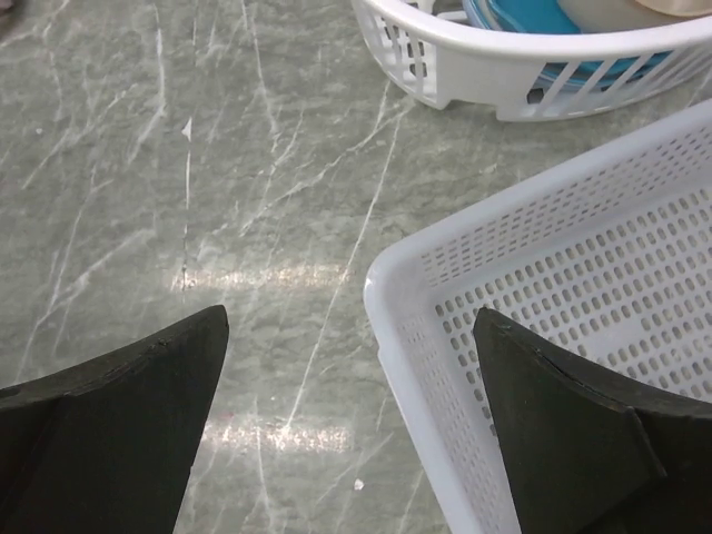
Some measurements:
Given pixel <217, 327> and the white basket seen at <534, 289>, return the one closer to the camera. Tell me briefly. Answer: Pixel <217, 327> is closest.
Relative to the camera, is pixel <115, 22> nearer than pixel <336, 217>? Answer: no
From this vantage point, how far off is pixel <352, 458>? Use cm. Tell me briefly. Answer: That's 38.9 cm.
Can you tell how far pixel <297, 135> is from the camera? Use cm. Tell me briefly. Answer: Approximately 43.6 cm.
